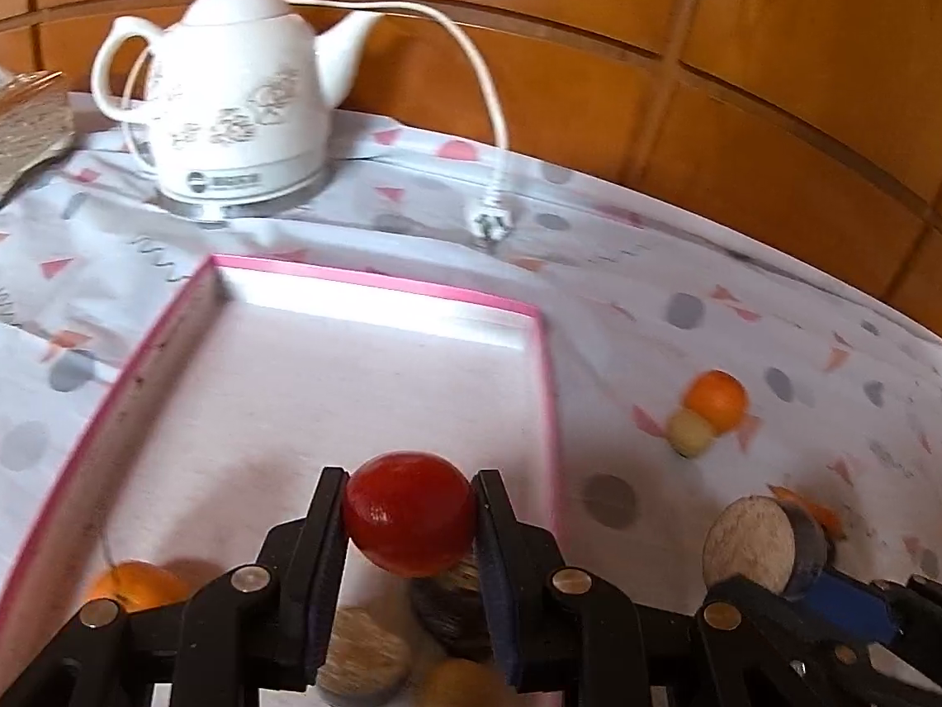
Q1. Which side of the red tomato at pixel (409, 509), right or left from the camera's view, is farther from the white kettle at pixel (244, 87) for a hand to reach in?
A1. Right.

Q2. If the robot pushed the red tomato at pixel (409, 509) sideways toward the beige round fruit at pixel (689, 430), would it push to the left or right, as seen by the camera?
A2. Right.

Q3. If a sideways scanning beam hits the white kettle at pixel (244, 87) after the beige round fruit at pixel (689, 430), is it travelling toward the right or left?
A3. Left.

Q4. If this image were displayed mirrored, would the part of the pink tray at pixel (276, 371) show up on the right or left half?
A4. Right.

